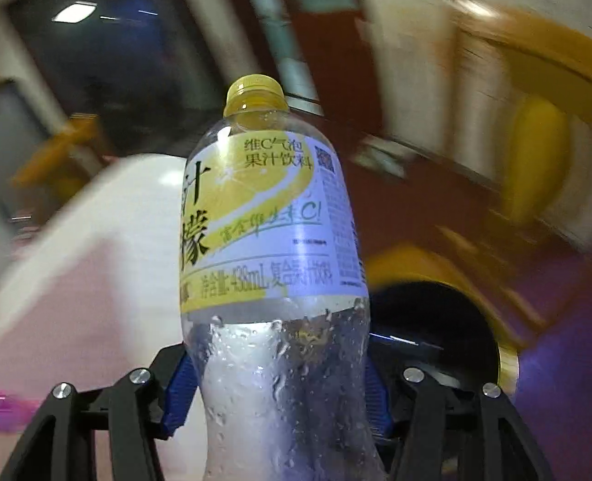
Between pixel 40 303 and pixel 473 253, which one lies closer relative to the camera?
pixel 40 303

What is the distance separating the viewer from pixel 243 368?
72mm

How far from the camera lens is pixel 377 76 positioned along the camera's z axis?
137.0 cm

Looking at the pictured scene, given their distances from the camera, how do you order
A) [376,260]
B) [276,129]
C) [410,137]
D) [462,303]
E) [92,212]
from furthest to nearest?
1. [410,137]
2. [376,260]
3. [92,212]
4. [462,303]
5. [276,129]

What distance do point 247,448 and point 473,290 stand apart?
2.119ft

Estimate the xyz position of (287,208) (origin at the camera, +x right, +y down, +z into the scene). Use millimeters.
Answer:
(-2, -9, 83)

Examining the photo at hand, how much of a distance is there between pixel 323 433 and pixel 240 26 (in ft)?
9.623

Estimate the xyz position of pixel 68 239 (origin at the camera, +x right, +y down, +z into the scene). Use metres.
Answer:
(-0.468, -0.006, 0.442)

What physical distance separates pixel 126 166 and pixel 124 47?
7.387ft

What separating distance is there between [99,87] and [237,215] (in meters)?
2.792

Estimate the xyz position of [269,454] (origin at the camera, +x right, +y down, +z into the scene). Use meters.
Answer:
(-0.006, 0.059, 0.061)

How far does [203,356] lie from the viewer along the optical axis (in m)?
0.079

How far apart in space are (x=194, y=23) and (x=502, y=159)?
103.92 inches

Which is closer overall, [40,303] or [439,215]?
[40,303]

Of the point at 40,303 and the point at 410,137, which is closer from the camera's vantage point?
the point at 40,303

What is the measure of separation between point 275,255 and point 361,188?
144.0cm

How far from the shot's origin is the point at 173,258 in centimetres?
29.8

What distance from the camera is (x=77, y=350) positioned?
0.243 meters

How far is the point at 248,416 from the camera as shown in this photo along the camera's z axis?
67 millimetres

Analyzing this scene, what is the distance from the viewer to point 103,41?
5.129 feet

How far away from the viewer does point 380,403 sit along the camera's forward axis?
0.074 m

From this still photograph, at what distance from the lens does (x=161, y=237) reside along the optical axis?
13.05 inches

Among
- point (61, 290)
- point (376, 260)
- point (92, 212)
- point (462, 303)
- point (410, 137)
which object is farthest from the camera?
point (410, 137)
